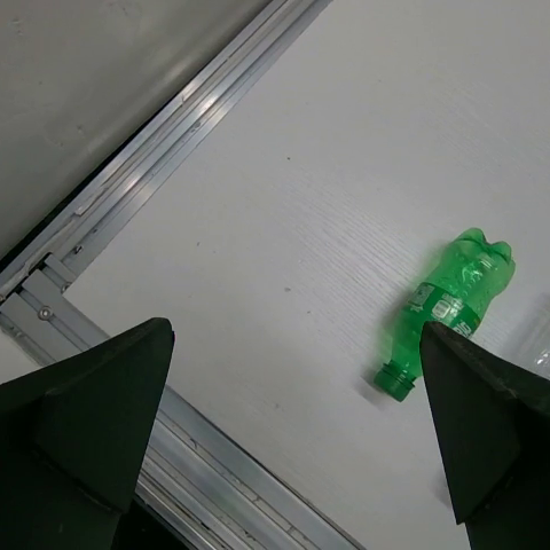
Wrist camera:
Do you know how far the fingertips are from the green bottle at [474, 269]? The green bottle at [474, 269] is 26.7 cm away.
